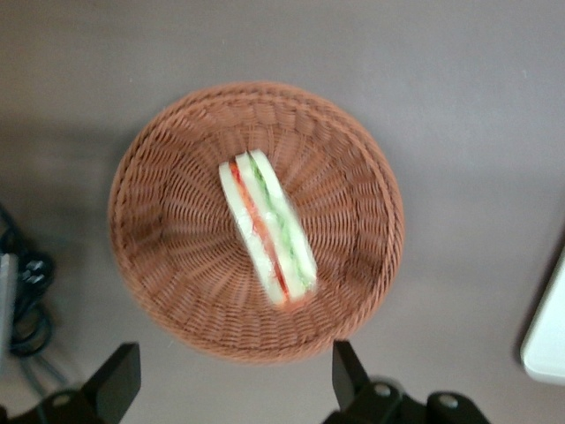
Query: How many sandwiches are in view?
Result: There is one sandwich.
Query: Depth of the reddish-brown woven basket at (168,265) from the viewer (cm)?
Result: About 38.6 centimetres
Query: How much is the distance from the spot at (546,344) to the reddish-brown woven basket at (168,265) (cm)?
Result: About 46.7 centimetres
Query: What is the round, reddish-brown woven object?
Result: A wicker basket.
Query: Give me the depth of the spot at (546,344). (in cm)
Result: About 42.0 centimetres
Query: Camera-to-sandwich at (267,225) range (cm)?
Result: About 28.8 centimetres
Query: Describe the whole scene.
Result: A round woven basket sits on a plain grey surface with a wedge-shaped sandwich inside it. Black gripper fingers reach in from the bottom edge, dark cables lie at the left, and part of a white object shows at the right.
